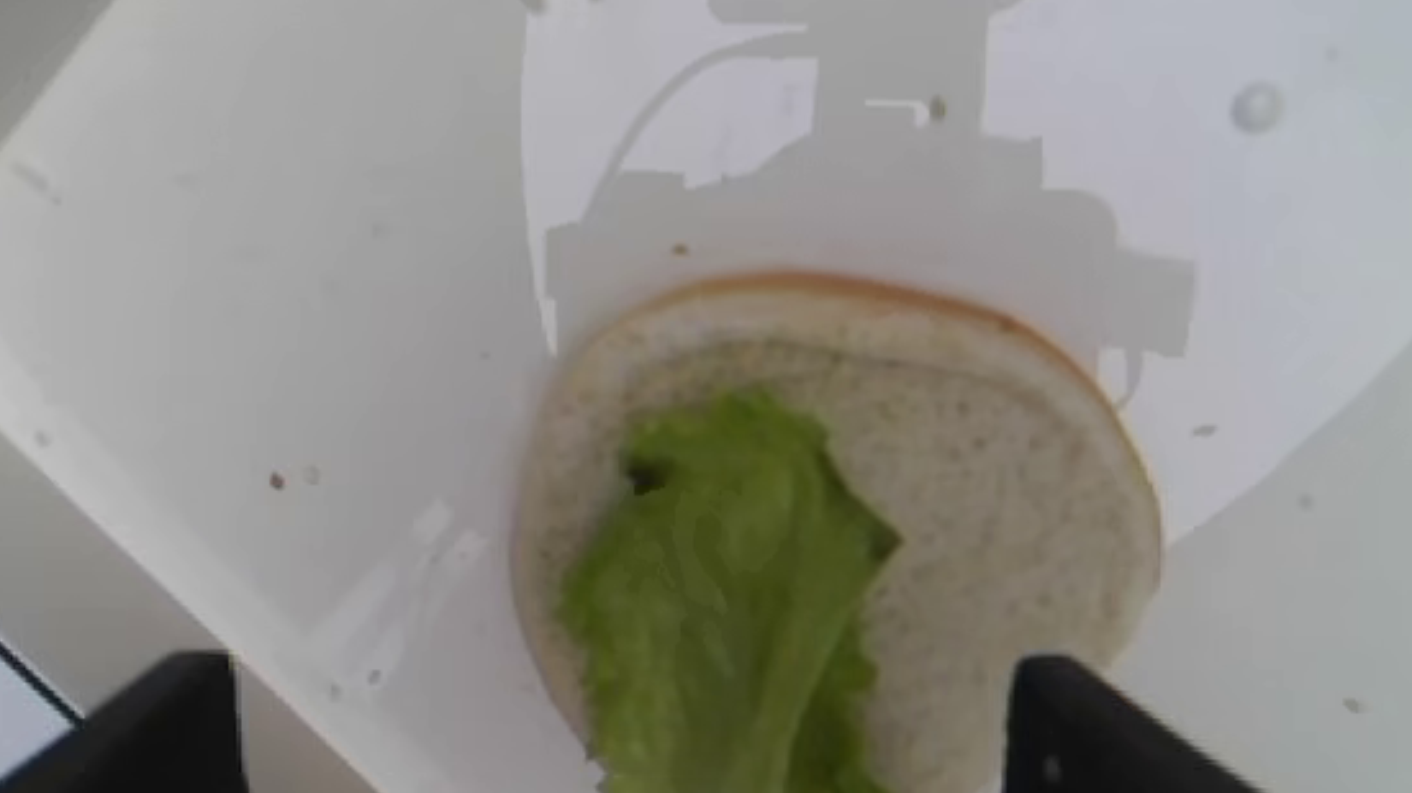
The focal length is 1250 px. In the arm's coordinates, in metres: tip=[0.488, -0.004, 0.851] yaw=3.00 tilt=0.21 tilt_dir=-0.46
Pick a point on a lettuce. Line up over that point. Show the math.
Lettuce: pixel (712, 599)
Where the gripper would land: (695, 543)
Offset right in the picture ≈ 0.003 m
Offset up in the picture ≈ -0.007 m
Picture right, in the arm's axes = (cos(yaw), sin(yaw)) = (cos(3.00), sin(3.00)) = (-0.990, 0.141)
Picture up, in the arm's axes = (-sin(yaw), cos(yaw)) = (-0.141, -0.990)
Move = offset right × picture right + offset up × picture up = 0.003 × (-0.990, 0.141) + (-0.007) × (-0.141, -0.990) = (-0.002, 0.007) m
Target = tip + move = (0.488, -0.004) + (-0.002, 0.007) = (0.486, 0.003) m
Distance to move = √((-0.002)² + 0.007²) = 0.007 m
Already lined up (within 0.02 m)? 0.007 < 0.02, so yes
